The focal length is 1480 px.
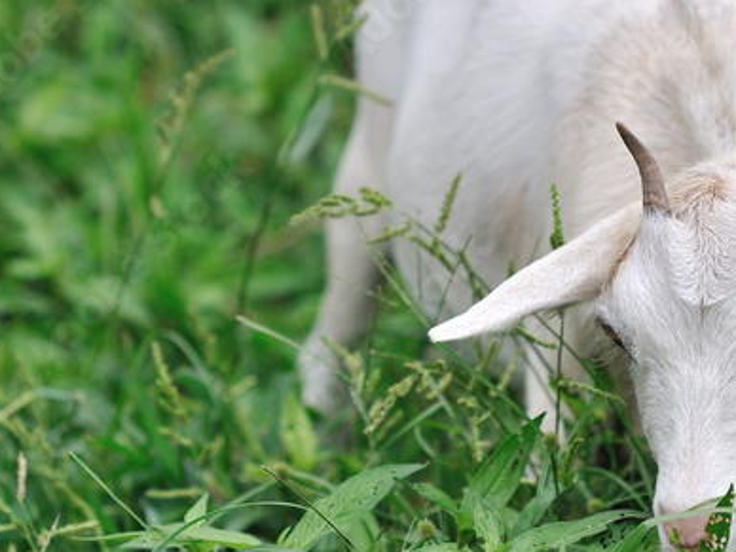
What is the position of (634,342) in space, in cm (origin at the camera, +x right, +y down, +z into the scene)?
(55, 14, 302)

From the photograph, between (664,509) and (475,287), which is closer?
(664,509)

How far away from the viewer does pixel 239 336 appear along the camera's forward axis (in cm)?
490

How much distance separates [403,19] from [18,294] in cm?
174

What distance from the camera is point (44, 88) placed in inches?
245

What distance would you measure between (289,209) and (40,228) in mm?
951

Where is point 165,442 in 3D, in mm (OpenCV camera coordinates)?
(-546, 458, 4134)

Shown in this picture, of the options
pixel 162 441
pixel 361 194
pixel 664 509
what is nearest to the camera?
pixel 664 509

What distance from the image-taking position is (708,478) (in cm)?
283

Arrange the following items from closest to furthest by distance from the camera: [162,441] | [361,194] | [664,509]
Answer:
[664,509], [361,194], [162,441]

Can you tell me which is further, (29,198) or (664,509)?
(29,198)

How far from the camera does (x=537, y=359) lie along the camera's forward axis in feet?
12.4

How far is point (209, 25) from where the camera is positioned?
262 inches

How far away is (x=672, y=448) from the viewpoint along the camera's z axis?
2906 millimetres

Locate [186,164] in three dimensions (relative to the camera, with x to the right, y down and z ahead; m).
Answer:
(-0.71, -0.44, 6.04)

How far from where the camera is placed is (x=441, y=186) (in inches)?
170

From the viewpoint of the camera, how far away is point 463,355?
4.26 m

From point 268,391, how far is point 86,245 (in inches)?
43.1

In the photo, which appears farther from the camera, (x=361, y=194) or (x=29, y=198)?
(x=29, y=198)

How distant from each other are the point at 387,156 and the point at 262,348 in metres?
0.80

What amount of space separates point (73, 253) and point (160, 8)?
165cm

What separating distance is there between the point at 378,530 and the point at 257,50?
3.36 m

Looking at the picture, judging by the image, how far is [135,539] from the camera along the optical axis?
3100mm
